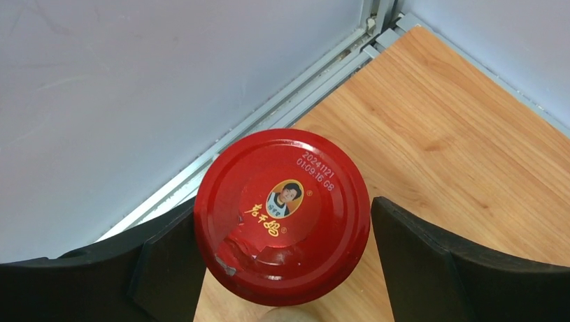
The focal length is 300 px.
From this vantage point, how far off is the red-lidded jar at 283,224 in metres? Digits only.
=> 0.116
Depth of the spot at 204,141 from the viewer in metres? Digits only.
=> 0.307
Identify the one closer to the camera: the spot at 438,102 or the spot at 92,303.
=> spot at 92,303
